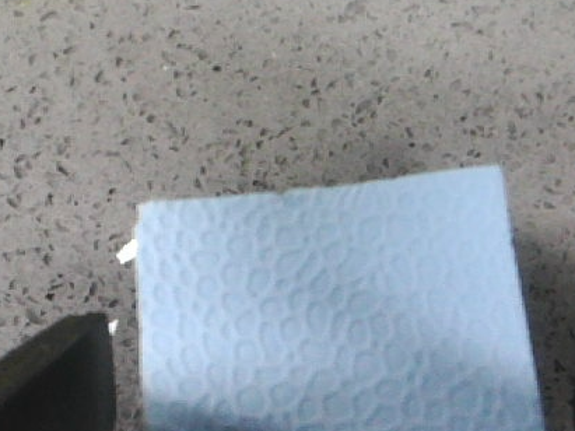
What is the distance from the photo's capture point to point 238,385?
0.103 m

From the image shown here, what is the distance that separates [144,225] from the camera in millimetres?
107

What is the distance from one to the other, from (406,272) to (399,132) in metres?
0.073

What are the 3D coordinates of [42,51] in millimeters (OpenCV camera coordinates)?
(-61, -41, 177)

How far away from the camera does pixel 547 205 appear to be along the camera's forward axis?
16.7cm

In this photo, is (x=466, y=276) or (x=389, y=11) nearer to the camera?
(x=466, y=276)

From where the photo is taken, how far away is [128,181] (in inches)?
6.72

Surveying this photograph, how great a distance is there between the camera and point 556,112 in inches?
6.73

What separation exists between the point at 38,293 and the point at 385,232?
96 millimetres

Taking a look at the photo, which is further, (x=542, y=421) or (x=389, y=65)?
(x=389, y=65)

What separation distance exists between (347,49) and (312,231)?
3.27 inches

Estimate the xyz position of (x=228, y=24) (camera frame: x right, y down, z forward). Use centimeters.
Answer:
(-1.5, -4.9, 17.7)

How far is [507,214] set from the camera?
10.6 cm

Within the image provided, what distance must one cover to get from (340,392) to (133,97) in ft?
0.335

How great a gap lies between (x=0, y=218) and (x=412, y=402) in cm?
11.3

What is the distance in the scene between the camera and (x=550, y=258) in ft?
0.539

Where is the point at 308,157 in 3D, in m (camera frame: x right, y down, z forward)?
(0.005, -0.014, 0.170)

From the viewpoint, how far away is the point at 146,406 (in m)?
0.102

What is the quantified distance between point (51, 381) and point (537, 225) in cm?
12.1

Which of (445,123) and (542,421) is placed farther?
(445,123)

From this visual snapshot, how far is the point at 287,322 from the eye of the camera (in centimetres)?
10.4
